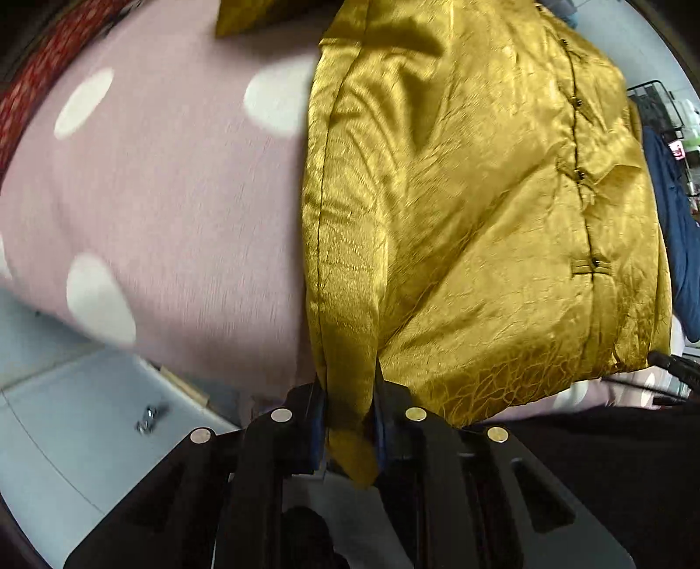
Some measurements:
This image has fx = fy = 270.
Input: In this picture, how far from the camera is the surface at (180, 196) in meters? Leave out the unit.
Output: 0.101
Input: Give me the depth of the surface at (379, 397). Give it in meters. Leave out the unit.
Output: 0.087
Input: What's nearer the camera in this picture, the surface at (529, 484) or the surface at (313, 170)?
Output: surface at (529, 484)
